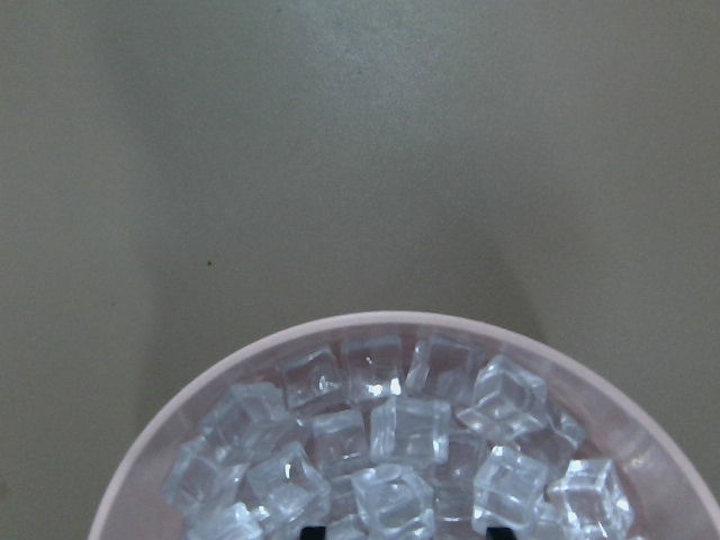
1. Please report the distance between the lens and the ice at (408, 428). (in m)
Approx. 0.186m
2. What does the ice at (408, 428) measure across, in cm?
Approx. 2.7cm
